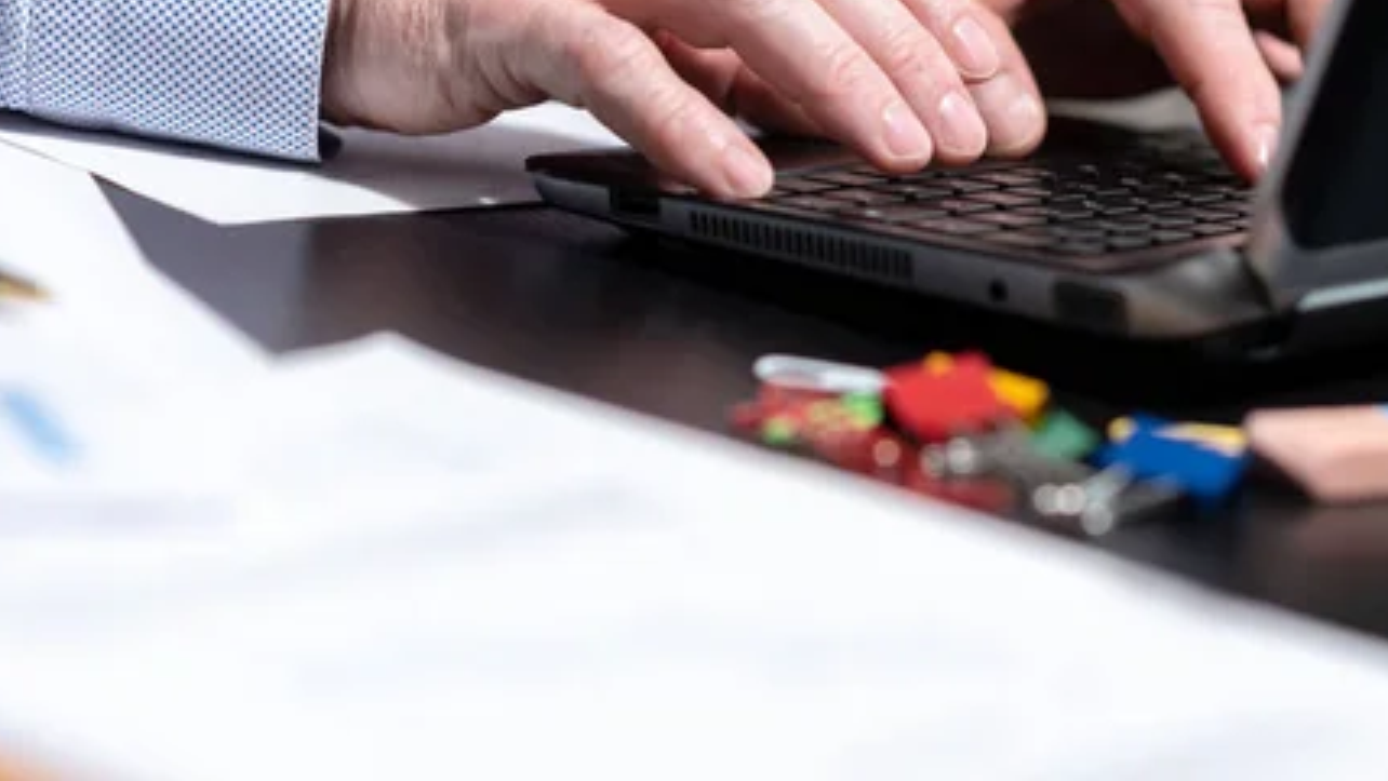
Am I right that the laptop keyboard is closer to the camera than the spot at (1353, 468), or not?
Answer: no
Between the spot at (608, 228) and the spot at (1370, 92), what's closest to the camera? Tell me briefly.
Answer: The closer one is the spot at (1370, 92).
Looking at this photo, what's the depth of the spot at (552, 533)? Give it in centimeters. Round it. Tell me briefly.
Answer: The depth is 65 centimetres.
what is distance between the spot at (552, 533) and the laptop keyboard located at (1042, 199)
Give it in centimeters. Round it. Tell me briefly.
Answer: approx 30 centimetres
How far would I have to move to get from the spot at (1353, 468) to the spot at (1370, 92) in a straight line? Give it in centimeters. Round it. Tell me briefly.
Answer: About 8 centimetres apart.
